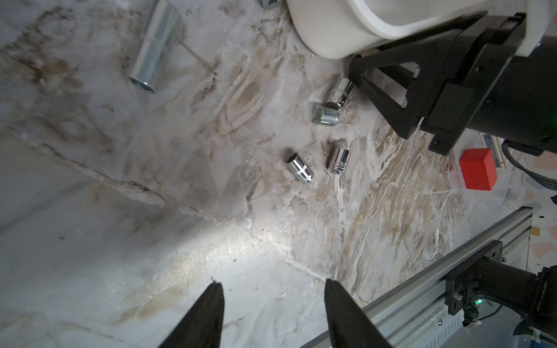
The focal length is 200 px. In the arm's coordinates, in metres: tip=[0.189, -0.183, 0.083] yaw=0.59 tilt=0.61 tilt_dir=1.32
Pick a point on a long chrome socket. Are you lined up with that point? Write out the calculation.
Long chrome socket: at (163, 27)
Where the gripper would land if lowered vertically: (233, 240)
Gap right in the picture ≈ -0.044 m
Gap up in the picture ≈ 0.133 m
Picture right, in the arm's axes = (cos(yaw), sin(yaw)) = (cos(0.59), sin(0.59)) = (0.831, 0.556)
Picture up, in the arm's axes = (-sin(yaw), cos(yaw)) = (-0.556, 0.831)
Move = gap right × picture right + gap up × picture up = -0.044 × (0.831, 0.556) + 0.133 × (-0.556, 0.831) = (-0.111, 0.086) m
New position = tip + move = (0.189, -0.183) + (-0.111, 0.086) = (0.078, -0.097) m
Length of the move = √((-0.111)² + 0.086²) = 0.140 m
Lined up (within 0.02 m)? 0.140 ≥ 0.02, so no
